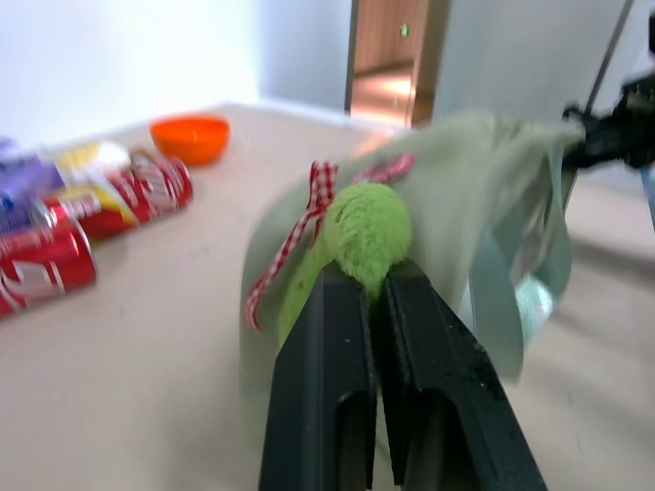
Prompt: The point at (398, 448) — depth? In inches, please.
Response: 2.7

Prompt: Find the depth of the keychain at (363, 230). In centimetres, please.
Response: 8.8

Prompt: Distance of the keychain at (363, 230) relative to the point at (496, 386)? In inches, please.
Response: 1.6

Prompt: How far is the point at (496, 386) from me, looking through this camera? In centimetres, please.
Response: 6.2

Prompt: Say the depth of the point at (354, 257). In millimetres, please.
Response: 84

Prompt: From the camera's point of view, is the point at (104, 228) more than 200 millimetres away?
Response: Yes

